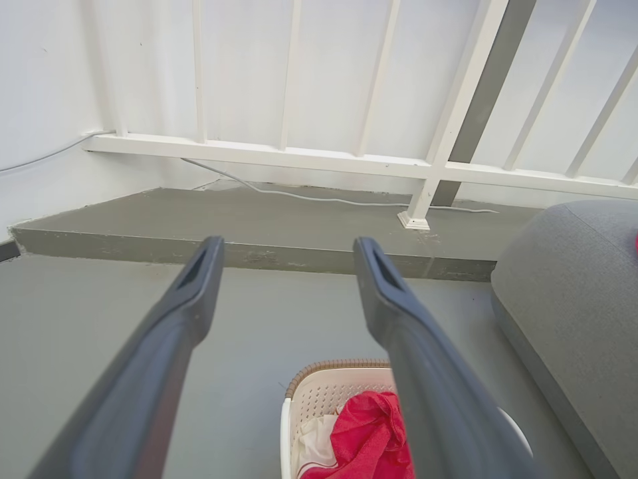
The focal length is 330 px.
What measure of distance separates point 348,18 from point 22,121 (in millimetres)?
805

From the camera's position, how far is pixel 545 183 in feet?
2.985

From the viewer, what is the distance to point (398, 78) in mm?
943

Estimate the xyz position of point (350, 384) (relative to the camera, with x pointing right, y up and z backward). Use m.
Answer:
(0.046, -0.215, -0.495)

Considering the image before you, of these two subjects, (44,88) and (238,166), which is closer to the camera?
(44,88)

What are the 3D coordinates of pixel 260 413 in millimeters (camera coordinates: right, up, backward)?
(-96, -284, -525)

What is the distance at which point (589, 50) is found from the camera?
3.079 ft

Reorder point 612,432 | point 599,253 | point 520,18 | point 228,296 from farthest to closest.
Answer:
point 520,18
point 228,296
point 599,253
point 612,432

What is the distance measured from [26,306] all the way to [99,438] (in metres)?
0.773

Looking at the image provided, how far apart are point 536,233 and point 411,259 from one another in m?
0.270

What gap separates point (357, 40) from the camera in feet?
2.854

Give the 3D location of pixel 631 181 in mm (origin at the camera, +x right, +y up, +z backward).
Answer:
(859, 159, -957)

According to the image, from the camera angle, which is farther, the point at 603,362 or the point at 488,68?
the point at 488,68

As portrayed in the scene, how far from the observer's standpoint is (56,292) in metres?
0.622

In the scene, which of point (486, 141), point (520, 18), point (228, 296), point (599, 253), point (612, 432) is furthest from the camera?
point (486, 141)

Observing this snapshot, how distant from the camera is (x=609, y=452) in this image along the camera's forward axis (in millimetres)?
472

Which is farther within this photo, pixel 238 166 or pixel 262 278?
pixel 238 166

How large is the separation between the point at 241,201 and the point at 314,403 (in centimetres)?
58.3

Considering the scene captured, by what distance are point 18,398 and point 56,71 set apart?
611 millimetres

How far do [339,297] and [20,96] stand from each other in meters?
0.788

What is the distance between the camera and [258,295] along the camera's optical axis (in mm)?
728

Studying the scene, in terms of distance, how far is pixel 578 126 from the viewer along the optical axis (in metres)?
1.080

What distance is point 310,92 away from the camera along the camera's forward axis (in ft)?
3.060
